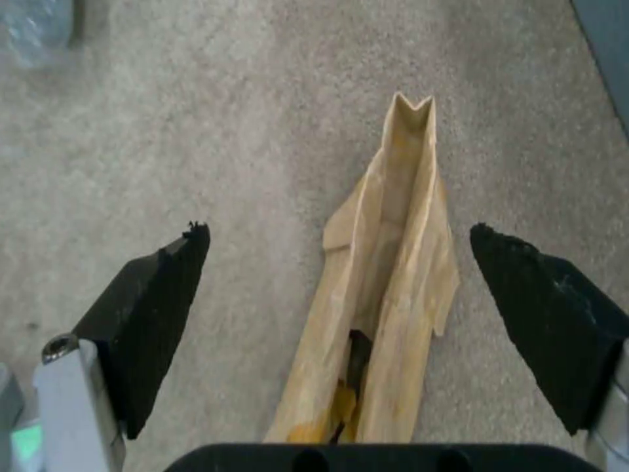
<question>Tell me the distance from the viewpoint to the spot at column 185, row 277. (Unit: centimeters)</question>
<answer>9.9cm</answer>
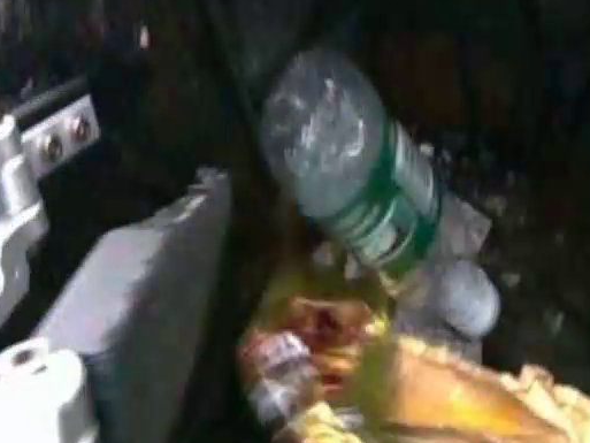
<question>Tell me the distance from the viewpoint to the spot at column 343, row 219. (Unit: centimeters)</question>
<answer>26.5cm</answer>
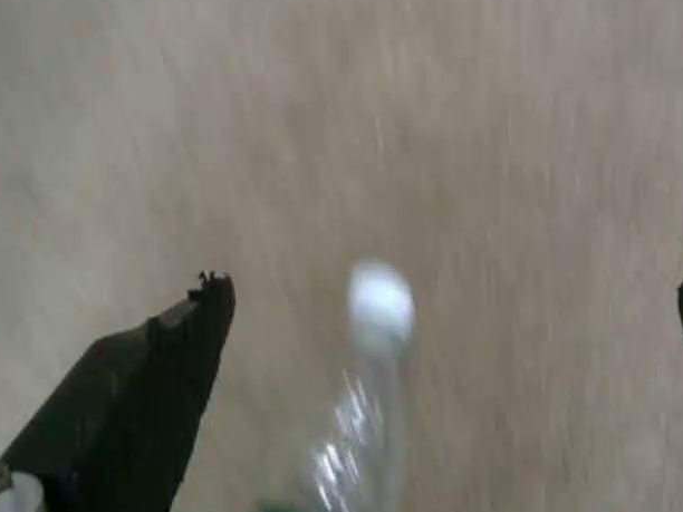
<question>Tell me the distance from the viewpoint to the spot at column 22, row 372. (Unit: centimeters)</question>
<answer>27.5cm</answer>
